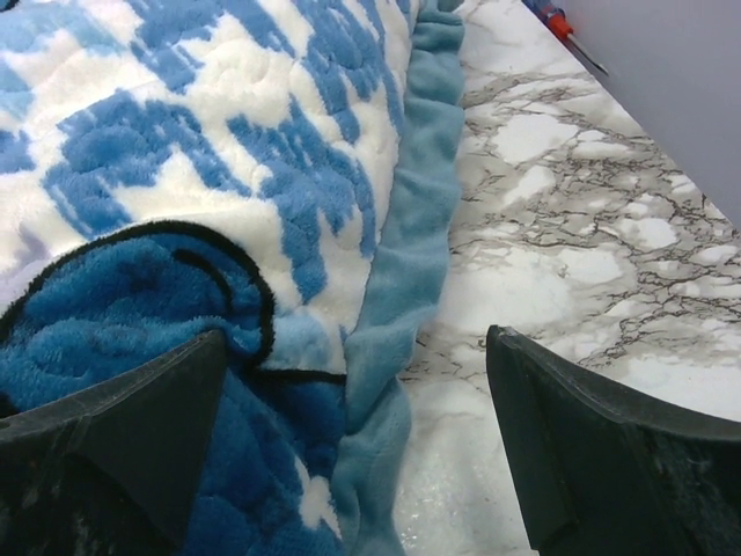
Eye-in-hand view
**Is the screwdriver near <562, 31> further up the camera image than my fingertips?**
yes

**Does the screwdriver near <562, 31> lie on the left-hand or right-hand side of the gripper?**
right

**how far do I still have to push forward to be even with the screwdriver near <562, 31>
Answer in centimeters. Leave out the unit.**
31.7

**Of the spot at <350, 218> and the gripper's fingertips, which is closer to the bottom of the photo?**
the gripper's fingertips

